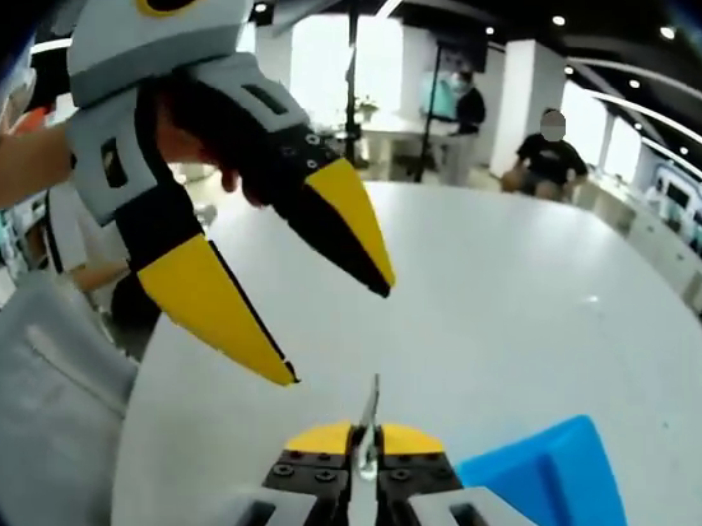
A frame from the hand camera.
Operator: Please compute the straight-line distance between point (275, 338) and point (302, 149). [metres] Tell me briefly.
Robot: The estimated distance from point (302, 149) to point (275, 338) is 0.200m.
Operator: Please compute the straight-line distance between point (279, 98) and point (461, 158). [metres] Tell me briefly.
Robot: The estimated distance from point (461, 158) to point (279, 98) is 2.279m.
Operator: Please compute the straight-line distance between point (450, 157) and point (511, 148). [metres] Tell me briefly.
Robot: The estimated distance from point (511, 148) to point (450, 157) is 1.922m.
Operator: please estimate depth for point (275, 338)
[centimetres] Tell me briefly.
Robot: Along the camera's viewing axis, point (275, 338) is 24.8cm out.
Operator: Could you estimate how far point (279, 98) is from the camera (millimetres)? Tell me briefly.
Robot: The camera is separated from point (279, 98) by 94mm.
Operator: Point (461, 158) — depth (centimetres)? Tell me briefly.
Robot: Point (461, 158) sits 200.3cm from the camera.
